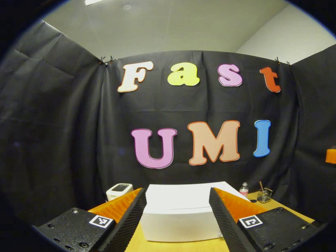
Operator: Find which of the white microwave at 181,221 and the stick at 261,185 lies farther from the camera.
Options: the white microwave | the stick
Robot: the stick
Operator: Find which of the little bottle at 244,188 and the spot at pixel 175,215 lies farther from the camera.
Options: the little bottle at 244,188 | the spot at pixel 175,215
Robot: the little bottle at 244,188
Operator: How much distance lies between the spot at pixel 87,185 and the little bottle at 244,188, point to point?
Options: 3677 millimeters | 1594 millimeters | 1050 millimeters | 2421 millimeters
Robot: 1050 millimeters
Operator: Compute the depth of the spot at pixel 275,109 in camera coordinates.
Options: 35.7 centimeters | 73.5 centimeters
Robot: 73.5 centimeters
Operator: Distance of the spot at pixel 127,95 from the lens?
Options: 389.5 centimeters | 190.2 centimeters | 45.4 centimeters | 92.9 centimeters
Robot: 92.9 centimeters
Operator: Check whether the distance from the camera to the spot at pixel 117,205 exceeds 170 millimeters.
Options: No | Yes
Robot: No
